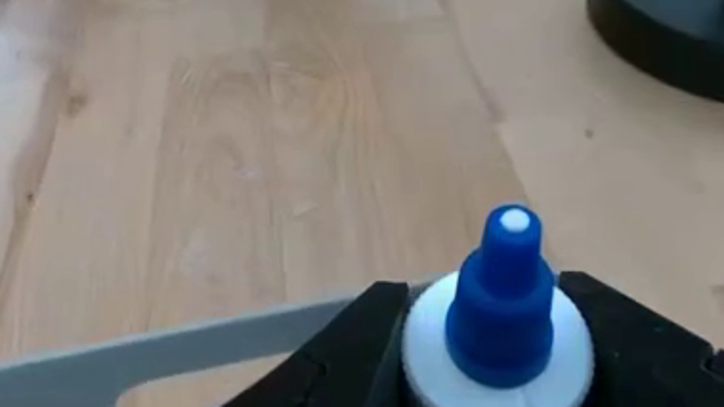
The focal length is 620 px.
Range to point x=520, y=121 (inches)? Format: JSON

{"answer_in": 9.8}

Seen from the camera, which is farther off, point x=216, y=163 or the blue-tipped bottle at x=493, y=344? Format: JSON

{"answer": "point x=216, y=163"}

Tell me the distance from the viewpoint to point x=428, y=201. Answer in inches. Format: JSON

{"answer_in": 8.9}

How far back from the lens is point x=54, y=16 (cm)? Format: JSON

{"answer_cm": 32.2}

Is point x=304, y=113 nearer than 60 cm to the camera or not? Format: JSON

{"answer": true}

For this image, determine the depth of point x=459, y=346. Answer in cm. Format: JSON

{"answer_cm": 7.9}

